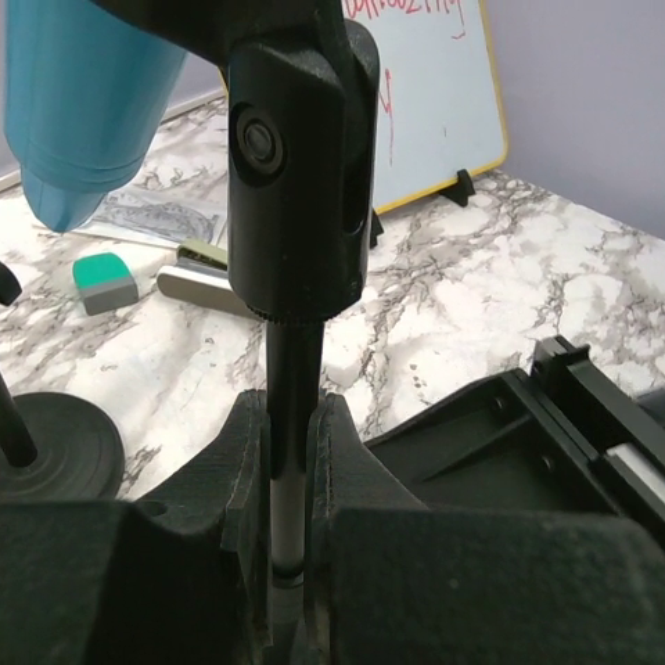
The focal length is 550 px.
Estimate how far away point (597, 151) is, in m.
0.632
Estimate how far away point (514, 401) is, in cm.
19.8
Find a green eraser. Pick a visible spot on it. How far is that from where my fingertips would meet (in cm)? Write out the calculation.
Where the fingertips would meet: pixel (297, 408), depth ~ 14.9 cm
Green eraser: pixel (103, 277), depth ~ 44.2 cm
Ahead = object depth - fingertip depth = 44.2 - 14.9 = 29.3 cm
Right of the fingertips ~ -17.2 cm
Down from the fingertips ~ -6.9 cm
Total distance = sqrt(ahead**2 + right**2 + down**2) = sqrt(29.3**2 + (-17.2)**2 + (-6.9)**2) = 34.7 cm
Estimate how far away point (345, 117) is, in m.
0.074
